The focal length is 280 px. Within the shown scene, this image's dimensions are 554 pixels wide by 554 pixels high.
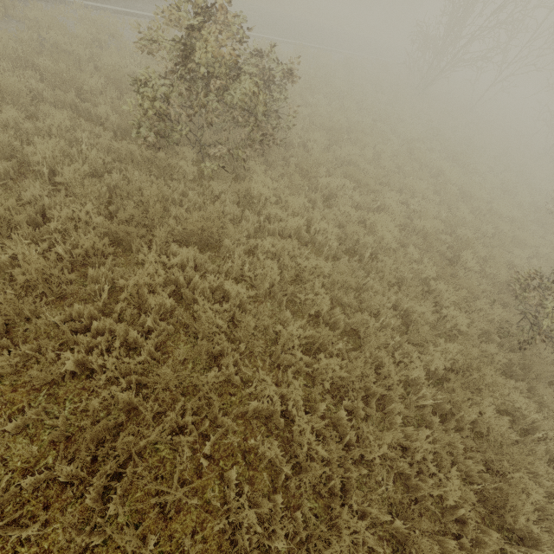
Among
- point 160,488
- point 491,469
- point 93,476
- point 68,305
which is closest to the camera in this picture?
point 160,488

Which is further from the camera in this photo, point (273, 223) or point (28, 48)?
point (28, 48)

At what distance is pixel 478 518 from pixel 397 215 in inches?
232

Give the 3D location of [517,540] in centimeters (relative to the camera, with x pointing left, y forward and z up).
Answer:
(-322, 371, -353)

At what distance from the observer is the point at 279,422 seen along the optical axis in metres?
3.54

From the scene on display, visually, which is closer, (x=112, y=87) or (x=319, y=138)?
(x=112, y=87)

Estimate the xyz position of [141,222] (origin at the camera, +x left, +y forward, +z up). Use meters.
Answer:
(2.29, 4.68, 0.91)

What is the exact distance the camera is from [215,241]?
5.27 m

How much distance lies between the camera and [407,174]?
943cm

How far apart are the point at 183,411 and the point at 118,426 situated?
2.33ft

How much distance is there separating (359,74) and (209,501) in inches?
837

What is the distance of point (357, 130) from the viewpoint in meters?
10.5

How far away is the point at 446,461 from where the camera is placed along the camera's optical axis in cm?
372

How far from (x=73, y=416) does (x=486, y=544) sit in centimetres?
507

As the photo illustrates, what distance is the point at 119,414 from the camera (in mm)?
3225

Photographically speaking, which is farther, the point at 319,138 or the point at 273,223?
the point at 319,138

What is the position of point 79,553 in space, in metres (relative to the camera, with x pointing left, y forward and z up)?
(1.79, 2.50, -2.50)

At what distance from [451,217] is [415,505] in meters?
7.57

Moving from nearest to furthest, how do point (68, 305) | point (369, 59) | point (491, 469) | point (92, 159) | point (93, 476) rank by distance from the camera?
point (93, 476)
point (68, 305)
point (491, 469)
point (92, 159)
point (369, 59)

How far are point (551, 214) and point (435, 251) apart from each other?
8003mm

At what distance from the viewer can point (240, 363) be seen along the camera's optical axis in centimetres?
381

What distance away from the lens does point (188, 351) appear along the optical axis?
3.91 metres

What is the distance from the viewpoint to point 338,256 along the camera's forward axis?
6.22 m
